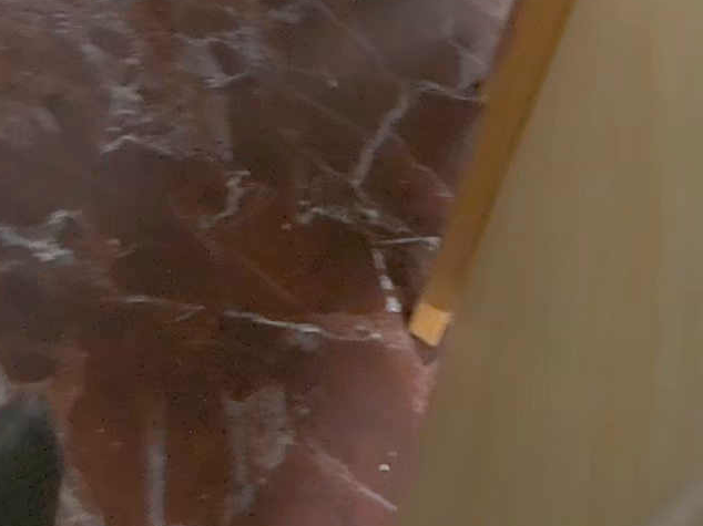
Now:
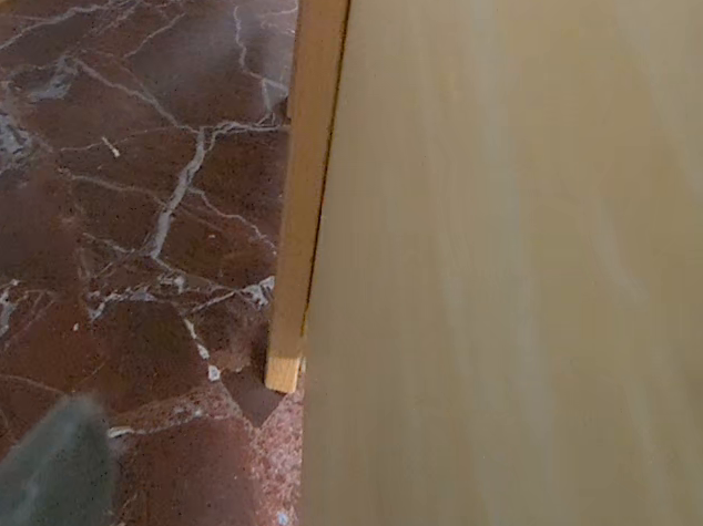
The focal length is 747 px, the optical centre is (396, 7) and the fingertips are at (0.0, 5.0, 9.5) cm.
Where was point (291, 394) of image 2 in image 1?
[432, 344]
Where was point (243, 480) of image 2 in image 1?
[407, 408]
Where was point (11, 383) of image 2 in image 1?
[232, 257]
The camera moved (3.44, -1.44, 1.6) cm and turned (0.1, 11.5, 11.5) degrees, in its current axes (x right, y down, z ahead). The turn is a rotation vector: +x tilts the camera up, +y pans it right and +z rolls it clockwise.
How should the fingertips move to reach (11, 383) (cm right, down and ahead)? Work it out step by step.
Same point in image 1: (232, 257)
Lens distortion: small
With the camera's turn undone = (232, 257) rotated by (-0.1, -11.5, -11.5) degrees = (125, 319)
Disparity in x = 125 − 11 = 114 px
Pixels from centre = 125 − 396 = -271 px
Depth = (focal length × move right − pixels from centre × move ahead) / disparity = (747 × 3.44 − (-271) × 1.6) / 114 = (2569.68 − (-433.6)) / 114 = 3003.28 / 114 = 26.3 cm
Right of the camera ≈ -13.6 cm
Down from the camera ≈ 12.4 cm
From the fingertips = (right, down, depth) − fingertips = (-13.6, 12.4, 26.3) − (0.0, 5.0, 9.5) = (-13.6, 7.4, 16.8) cm
Between the fingers? no
